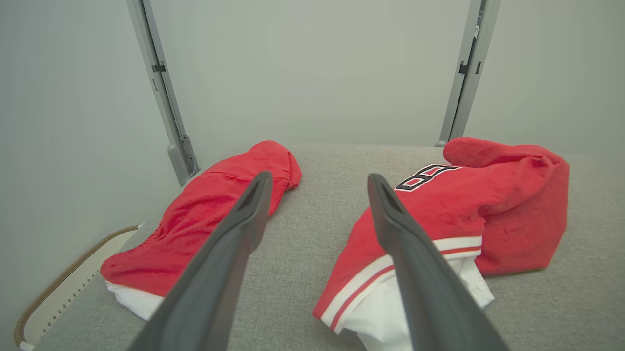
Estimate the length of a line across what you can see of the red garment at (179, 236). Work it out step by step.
True size ≈ 25.0 cm
Opposite edges: (118, 283), (290, 153)
Size in the image = √((290 - 118)² + (283 - 153)²) = 216 px
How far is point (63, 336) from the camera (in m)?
0.199
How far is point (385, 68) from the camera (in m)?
0.741
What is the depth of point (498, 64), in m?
0.689
